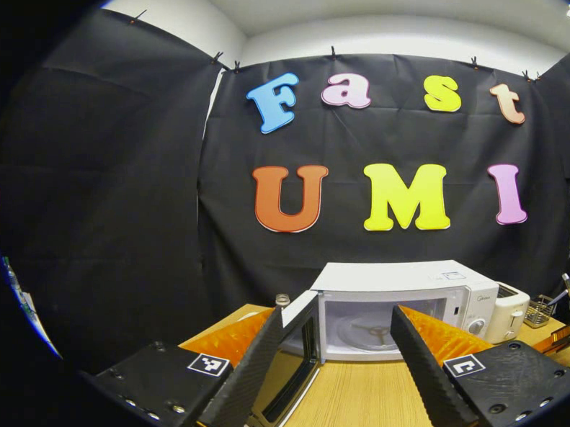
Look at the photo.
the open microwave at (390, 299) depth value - 379 mm
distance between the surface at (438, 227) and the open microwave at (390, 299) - 540 mm
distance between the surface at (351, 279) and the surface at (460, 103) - 1031 mm
